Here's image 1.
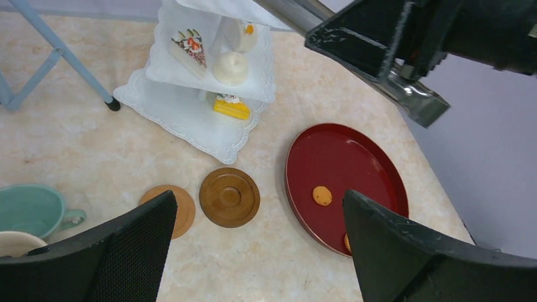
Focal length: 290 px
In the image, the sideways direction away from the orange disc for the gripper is right.
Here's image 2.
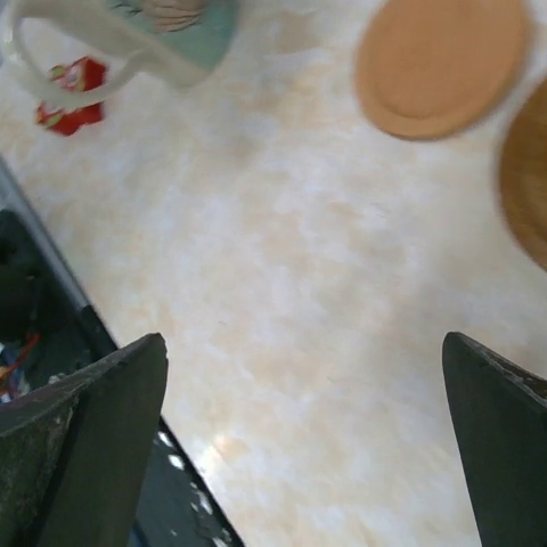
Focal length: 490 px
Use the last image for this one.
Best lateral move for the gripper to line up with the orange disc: right.
